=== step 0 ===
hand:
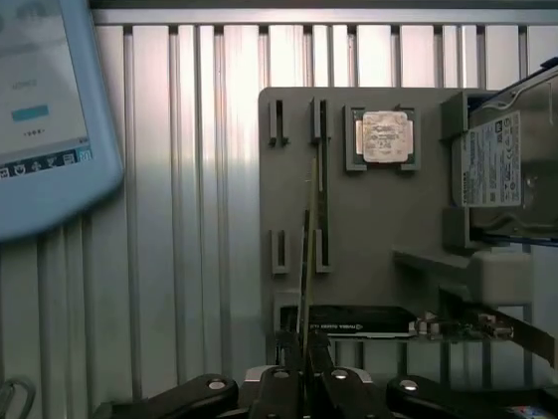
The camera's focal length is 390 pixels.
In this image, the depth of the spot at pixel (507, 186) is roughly 266 millimetres.
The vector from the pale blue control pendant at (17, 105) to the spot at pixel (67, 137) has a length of 48 millimetres.
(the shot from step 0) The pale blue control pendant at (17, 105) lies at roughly 309 millimetres from the camera.
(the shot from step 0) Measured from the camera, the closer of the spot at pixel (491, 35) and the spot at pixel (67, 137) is the spot at pixel (67, 137).
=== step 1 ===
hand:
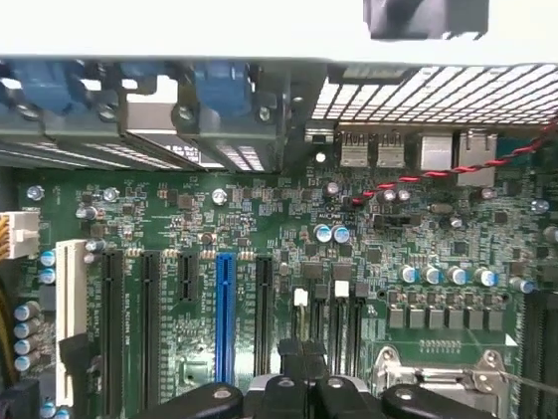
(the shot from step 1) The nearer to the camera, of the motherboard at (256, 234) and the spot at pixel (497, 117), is the spot at pixel (497, 117).
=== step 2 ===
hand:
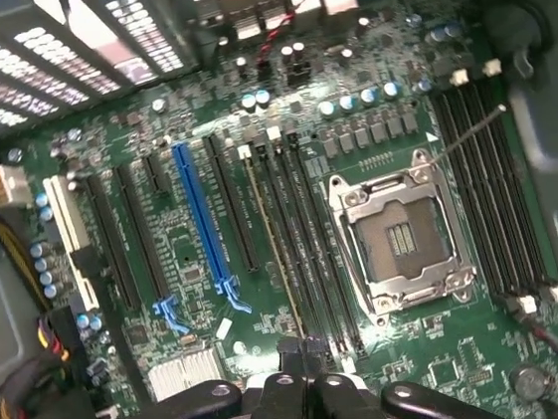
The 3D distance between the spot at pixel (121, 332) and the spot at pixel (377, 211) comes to 181 millimetres.
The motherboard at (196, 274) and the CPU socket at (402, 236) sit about 135 millimetres from each other.
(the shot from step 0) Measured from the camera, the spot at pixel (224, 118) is 349 millimetres away.
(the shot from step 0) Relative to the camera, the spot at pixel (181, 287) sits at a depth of 342 millimetres.
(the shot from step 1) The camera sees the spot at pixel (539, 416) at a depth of 209 millimetres.
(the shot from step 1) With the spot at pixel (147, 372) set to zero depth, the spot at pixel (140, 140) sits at -95 millimetres.
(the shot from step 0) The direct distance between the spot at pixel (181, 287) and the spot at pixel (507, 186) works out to 266 millimetres.
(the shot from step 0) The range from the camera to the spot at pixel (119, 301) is 339 millimetres.
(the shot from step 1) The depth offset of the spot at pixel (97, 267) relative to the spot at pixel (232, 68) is 123 millimetres.
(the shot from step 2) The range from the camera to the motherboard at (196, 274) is 252 millimetres.
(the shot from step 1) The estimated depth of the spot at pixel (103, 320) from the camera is 203 millimetres.
